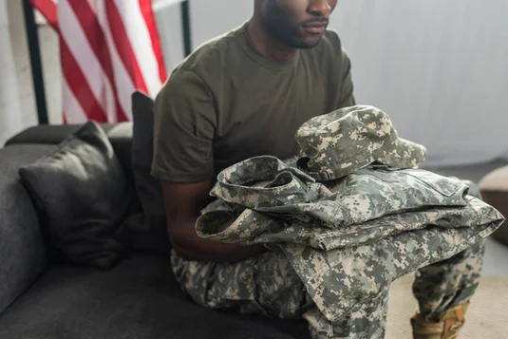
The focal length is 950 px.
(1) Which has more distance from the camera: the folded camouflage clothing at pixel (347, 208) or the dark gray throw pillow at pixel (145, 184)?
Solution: dark gray throw pillow
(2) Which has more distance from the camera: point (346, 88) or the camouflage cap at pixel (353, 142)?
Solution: point (346, 88)
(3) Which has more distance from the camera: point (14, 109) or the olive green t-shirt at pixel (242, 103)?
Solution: point (14, 109)
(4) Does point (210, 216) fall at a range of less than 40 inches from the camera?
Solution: no
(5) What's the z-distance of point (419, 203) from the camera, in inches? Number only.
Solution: 72.4
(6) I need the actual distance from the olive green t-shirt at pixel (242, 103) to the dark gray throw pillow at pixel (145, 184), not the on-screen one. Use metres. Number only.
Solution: 0.350
